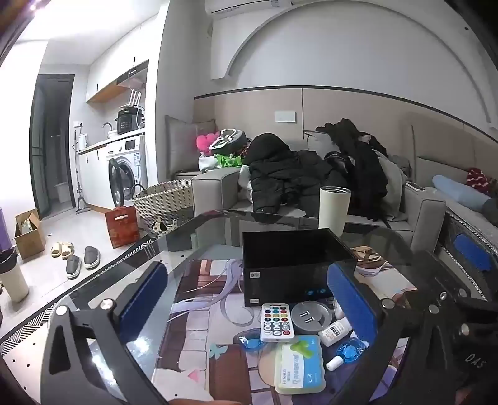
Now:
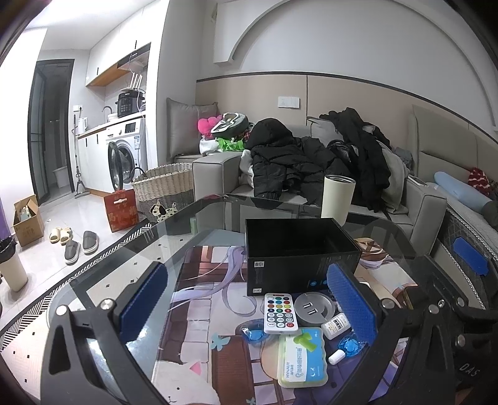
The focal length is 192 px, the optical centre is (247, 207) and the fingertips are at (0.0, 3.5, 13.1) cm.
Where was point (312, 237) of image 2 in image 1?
[309, 247]
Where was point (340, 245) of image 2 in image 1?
[336, 254]
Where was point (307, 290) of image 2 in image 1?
[304, 299]
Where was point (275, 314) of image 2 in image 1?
[272, 323]
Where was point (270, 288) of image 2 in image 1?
[267, 298]
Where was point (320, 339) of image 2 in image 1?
[317, 346]
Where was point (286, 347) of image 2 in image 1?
[283, 355]
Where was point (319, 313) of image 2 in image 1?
[316, 321]
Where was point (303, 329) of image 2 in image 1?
[300, 337]
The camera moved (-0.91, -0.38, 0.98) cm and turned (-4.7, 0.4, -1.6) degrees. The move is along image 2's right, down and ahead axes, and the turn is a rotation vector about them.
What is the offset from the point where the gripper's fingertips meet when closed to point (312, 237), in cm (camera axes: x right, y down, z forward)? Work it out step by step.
Match in image 1: (309, 247)
Lens distortion: small
With the camera's turn undone = (309, 247) rotated by (4.7, -0.4, 1.6) degrees = (306, 232)
Disparity in x = 306 - 312 = -6 px, too small to triangulate
Estimated depth: about 35.5 cm
Right of the camera: about 12.7 cm
Down from the camera: about 5.9 cm
From the fingertips = (right, down, depth) - fingertips = (12.7, 5.9, 35.5) - (0.0, 3.5, 13.1) = (12.7, 2.4, 22.4) cm
Between the fingers? no
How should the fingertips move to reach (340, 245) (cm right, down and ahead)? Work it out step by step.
Match in image 1: (336, 254)
Lens distortion: too large to triangulate
Estimated depth: about 31.6 cm
Right of the camera: about 16.9 cm
Down from the camera: about 7.0 cm
From the fingertips = (right, down, depth) - fingertips = (16.9, 7.0, 31.6) - (0.0, 3.5, 13.1) = (16.9, 3.5, 18.5) cm
Between the fingers? no
